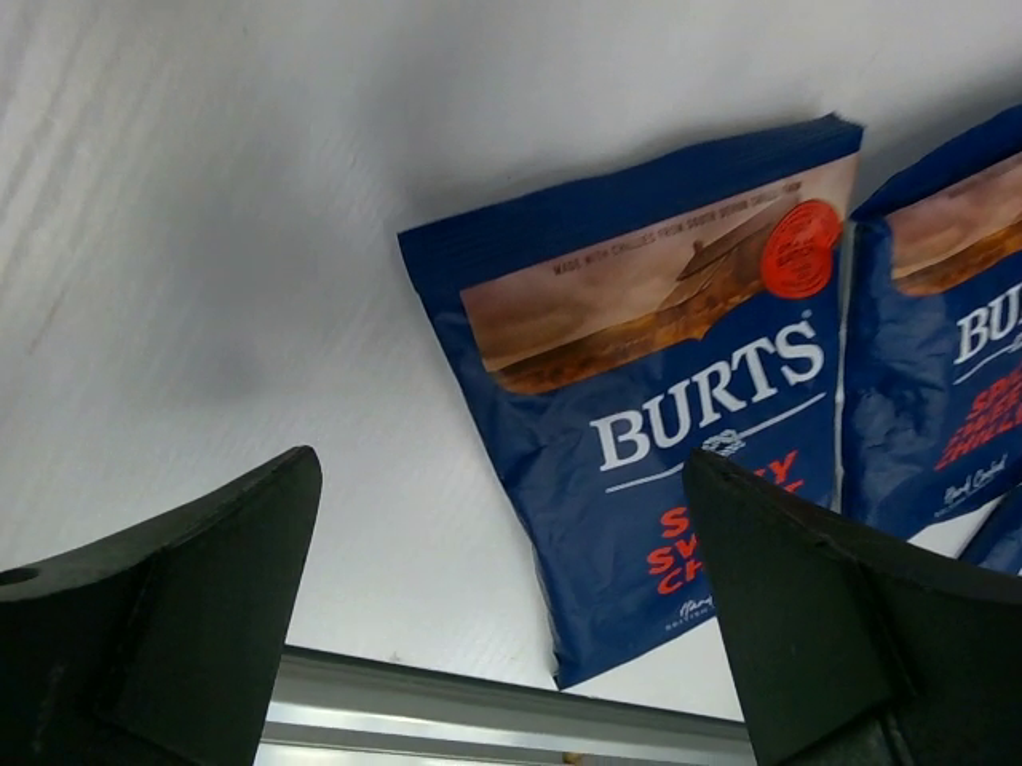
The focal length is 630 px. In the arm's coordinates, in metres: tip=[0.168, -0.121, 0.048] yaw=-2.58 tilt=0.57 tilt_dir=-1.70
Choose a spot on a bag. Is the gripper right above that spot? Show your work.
Bag: pixel (931, 439)
Going straight down, the gripper lands at: (470, 420)
Gap right in the picture ~ 0.184 m
Gap up in the picture ~ -0.036 m
Picture right, in the arm's axes = (cos(yaw), sin(yaw)) = (cos(-2.58), sin(-2.58)) = (-0.846, -0.533)
Picture up, in the arm's axes = (-sin(yaw), cos(yaw)) = (0.533, -0.846)
Move = gap right * picture right + gap up * picture up = 0.184 * (-0.846, -0.533) + (-0.036) * (0.533, -0.846) = (-0.175, -0.068) m
Target = tip + move = (0.168, -0.121) + (-0.175, -0.068) = (-0.007, -0.189) m
Distance to move = sqrt((-0.175)**2 + (-0.068)**2) = 0.188 m
Lined up (within 0.02 m)? 0.188 >= 0.02, so no
